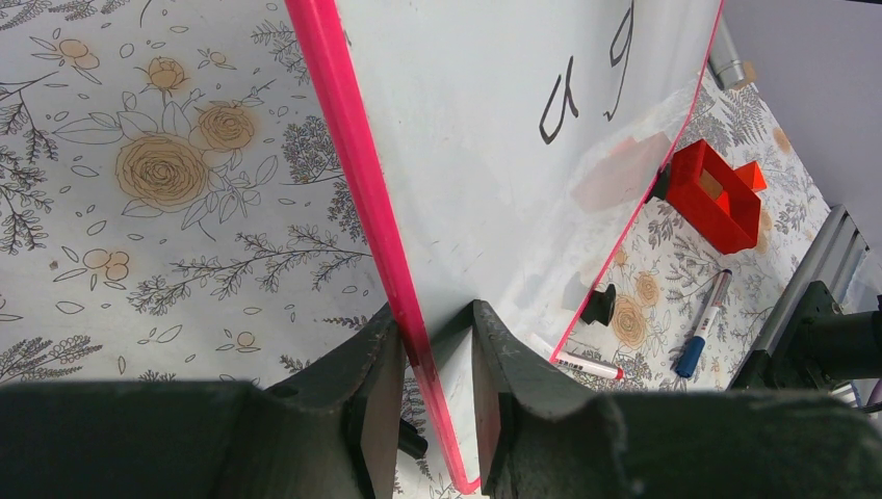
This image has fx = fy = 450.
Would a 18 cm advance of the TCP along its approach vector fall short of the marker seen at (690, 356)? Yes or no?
no
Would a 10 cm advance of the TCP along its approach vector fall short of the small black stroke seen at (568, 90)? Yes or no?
no
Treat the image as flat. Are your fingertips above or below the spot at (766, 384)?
In the image, the fingertips are above the spot at (766, 384).
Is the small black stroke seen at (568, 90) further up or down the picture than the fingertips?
In the picture, the small black stroke seen at (568, 90) appears further up.
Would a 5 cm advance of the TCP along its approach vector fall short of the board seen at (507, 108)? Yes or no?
no
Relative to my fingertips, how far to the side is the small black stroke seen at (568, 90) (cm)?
Just about 4.5 cm right.
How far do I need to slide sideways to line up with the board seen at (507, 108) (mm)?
Close to 19 mm right.
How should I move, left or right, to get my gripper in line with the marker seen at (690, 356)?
Right, no doubt.
